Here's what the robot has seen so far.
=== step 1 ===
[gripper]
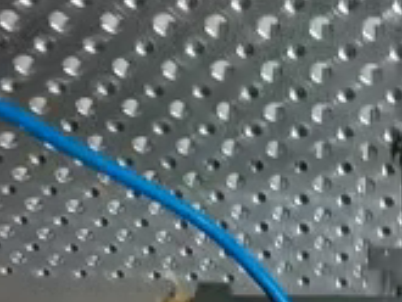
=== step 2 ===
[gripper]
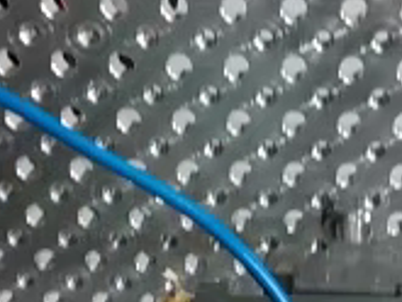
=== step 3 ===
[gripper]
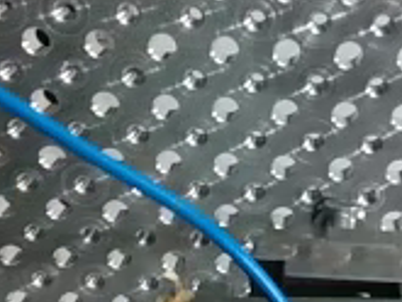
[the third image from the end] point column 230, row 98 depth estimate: 30.9 centimetres.
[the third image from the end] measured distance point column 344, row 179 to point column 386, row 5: 8.8 centimetres.
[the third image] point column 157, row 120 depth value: 25.3 centimetres.
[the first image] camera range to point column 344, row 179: 32.7 centimetres.
